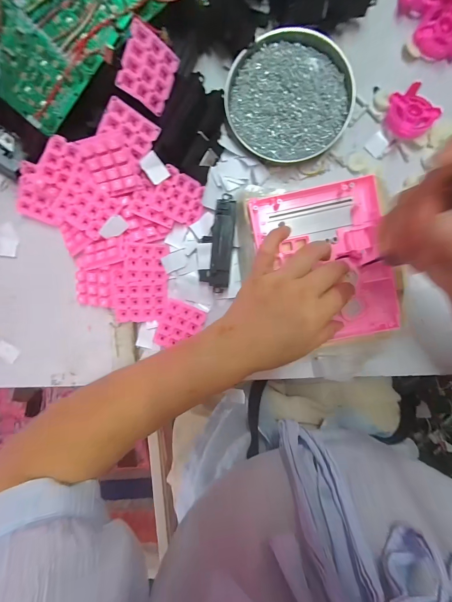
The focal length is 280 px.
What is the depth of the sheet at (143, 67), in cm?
27.6
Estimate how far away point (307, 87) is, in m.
0.300
